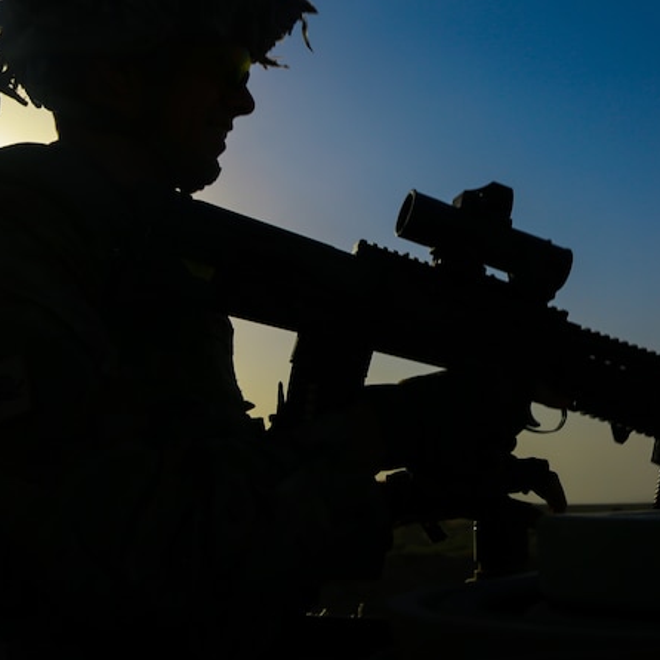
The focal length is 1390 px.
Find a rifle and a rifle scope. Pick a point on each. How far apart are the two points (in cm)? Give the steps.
Rifle: at (477, 330), depth: about 133.2 cm
Rifle scope: at (484, 238), depth: about 135.2 cm
Difference in the image plane: about 9.0 cm
Depth difference = 135.2 - 133.2 = 2.0 cm
Total distance = sqrt(difference in the image plane^2 + depth difference^2) = sqrt(9.0^2 + 2.0^2) = 9.2 cm
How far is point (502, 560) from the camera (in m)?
1.202
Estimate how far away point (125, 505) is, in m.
0.928
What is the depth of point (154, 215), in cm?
109.8
